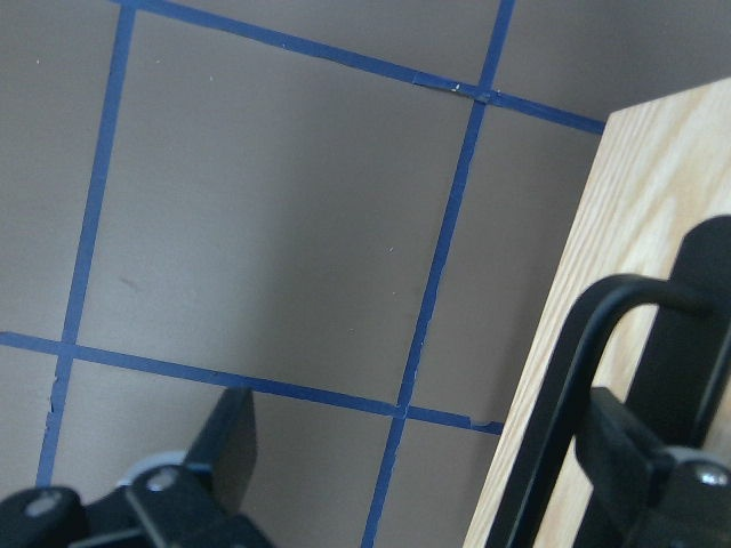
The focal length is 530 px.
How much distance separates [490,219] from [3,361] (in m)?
0.354

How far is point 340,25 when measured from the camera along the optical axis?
0.360 meters

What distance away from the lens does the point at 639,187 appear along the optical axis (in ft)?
0.790

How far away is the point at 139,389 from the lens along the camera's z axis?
378mm

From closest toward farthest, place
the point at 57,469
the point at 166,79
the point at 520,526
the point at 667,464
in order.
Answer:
the point at 667,464 → the point at 520,526 → the point at 166,79 → the point at 57,469

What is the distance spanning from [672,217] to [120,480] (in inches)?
15.26

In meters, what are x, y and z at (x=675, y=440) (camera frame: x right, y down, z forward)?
(0.079, 0.044, 0.140)

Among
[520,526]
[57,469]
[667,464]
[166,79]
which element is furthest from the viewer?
[57,469]

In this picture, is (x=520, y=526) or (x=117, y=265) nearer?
(x=520, y=526)

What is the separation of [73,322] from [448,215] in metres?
0.271

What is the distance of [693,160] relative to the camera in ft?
0.685

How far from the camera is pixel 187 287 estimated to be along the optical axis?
372 mm

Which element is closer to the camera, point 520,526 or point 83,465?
point 520,526

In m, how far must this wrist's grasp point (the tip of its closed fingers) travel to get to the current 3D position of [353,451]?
0.261

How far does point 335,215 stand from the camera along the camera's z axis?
376 millimetres

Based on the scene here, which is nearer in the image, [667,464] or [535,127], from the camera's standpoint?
[667,464]

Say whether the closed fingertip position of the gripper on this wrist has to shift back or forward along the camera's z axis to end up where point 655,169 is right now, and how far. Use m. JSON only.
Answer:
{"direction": "forward", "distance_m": 0.074}

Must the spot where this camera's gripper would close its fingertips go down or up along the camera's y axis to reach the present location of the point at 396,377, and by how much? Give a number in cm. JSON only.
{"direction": "down", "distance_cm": 3.9}

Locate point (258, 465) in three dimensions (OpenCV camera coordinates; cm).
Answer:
(-8.6, 14.3, 39.4)

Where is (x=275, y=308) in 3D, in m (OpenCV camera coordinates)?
(-0.071, 0.026, 0.380)

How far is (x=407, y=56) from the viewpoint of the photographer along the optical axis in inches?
14.45

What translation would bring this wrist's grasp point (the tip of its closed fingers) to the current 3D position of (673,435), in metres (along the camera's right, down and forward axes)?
(0.067, 0.005, -0.019)

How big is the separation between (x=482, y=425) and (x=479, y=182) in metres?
0.183

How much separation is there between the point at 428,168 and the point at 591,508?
0.264 meters

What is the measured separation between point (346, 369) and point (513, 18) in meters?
0.275

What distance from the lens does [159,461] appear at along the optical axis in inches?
15.18

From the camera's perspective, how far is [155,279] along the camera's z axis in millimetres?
369
